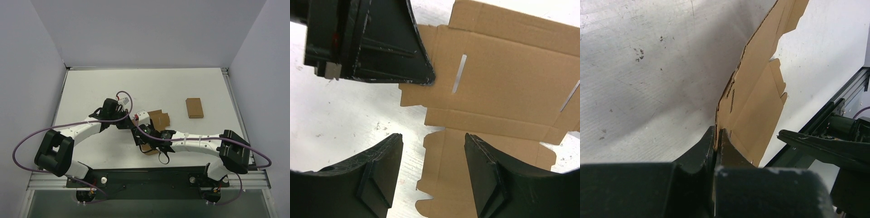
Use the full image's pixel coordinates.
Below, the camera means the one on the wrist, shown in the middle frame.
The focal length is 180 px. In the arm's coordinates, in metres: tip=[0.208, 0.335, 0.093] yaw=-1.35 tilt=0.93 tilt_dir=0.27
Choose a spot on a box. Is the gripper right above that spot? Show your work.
Box: at (507, 86)
Going straight down, the gripper lands at: (434, 127)
Offset right in the image: about 0.076 m
Offset up in the image: about 0.042 m
Image right, in the arm's axes = (cos(yaw), sin(yaw)) = (cos(-1.35), sin(-1.35)) = (0.219, -0.976)
Image up, in the arm's axes = (-sin(yaw), cos(yaw)) = (0.976, 0.219)
Move = offset right * image right + offset up * image up = 0.076 * (0.219, -0.976) + 0.042 * (0.976, 0.219) = (0.058, -0.065) m
New position = tip + move = (0.208, 0.335) + (0.058, -0.065) = (0.266, 0.270) m
Length of the move = sqrt(0.058^2 + (-0.065)^2) = 0.087 m
Lined up (within 0.02 m)? 0.087 >= 0.02, so no
